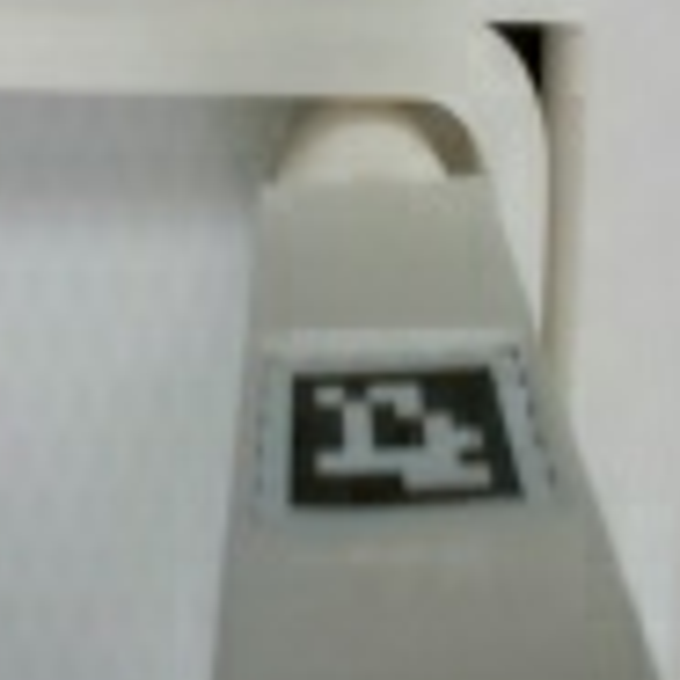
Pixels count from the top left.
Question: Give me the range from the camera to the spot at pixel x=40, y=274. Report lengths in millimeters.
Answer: Along the camera's viewing axis, the spot at pixel x=40, y=274 is 195 mm out.

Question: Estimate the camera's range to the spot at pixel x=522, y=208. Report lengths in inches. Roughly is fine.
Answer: The estimated depth of the spot at pixel x=522, y=208 from the camera is 7 in.

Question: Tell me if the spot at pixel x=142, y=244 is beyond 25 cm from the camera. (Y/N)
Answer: N

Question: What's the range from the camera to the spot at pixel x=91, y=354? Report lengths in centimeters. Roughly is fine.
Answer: The range from the camera to the spot at pixel x=91, y=354 is 20 cm.

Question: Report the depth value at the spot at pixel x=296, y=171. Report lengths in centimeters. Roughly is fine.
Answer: Seen from the camera, the spot at pixel x=296, y=171 lies at a depth of 17 cm.

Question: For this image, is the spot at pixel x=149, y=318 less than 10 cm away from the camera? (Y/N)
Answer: N

